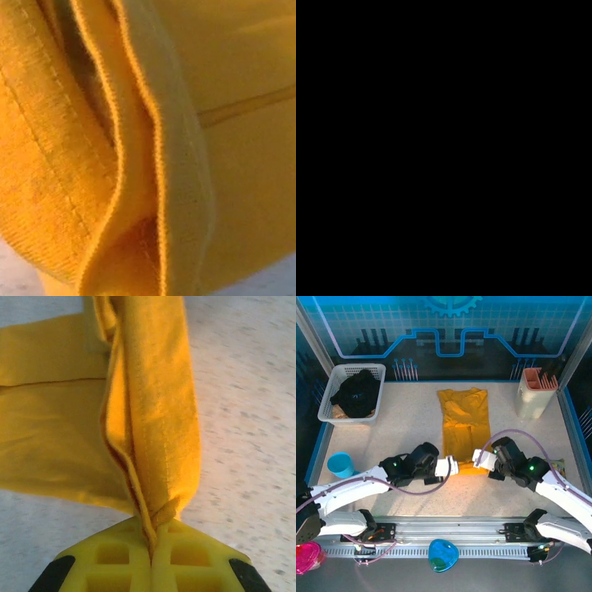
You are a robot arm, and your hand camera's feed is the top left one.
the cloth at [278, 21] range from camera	28 centimetres.
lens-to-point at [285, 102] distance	28 centimetres.
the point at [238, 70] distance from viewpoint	27 centimetres.
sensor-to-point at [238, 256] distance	26 centimetres.
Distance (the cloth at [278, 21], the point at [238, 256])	13 centimetres.
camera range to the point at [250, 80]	27 centimetres.
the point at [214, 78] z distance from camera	26 centimetres.
